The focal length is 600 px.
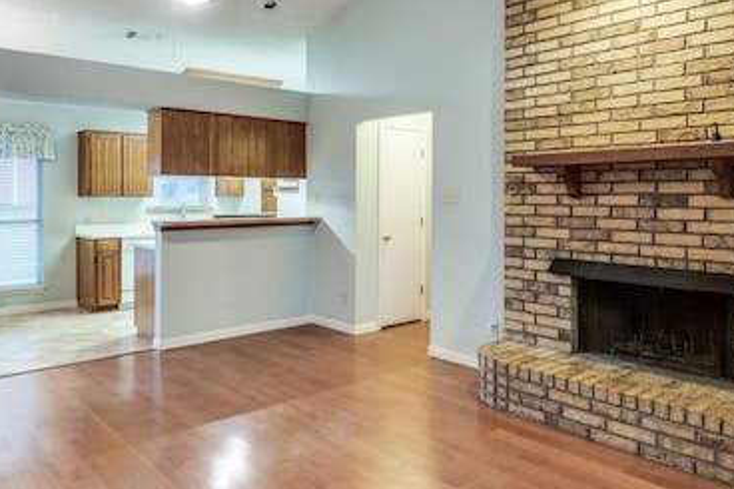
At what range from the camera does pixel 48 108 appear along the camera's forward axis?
22.4 feet

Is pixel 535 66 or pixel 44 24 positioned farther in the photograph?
pixel 44 24

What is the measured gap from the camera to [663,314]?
376 centimetres

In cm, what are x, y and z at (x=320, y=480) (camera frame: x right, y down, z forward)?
(-23, 111, 286)

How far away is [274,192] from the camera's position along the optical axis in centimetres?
785

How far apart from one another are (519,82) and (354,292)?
2.53 m

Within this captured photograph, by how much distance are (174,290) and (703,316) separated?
3976 millimetres

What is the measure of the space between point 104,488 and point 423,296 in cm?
427

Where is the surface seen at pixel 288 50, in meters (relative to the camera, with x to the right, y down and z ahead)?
(-0.90, -2.19, 6.71)

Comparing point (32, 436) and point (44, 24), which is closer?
point (32, 436)

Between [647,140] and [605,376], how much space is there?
1.40 m

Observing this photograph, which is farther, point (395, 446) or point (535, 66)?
point (535, 66)

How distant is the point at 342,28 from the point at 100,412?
410cm

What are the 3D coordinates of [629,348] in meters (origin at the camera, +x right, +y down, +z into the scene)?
(1.63, 0.64, 3.90)

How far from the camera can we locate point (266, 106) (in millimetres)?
5881

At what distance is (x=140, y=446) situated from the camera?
10.4 feet

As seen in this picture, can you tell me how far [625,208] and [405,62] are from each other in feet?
7.66

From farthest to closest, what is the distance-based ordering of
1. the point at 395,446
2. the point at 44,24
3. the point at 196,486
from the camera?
the point at 44,24, the point at 395,446, the point at 196,486

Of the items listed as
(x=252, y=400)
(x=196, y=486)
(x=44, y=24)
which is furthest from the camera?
(x=44, y=24)

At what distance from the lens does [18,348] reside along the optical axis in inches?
203

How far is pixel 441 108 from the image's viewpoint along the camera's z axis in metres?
4.91

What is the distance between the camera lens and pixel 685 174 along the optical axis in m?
3.52

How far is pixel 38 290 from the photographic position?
22.7ft
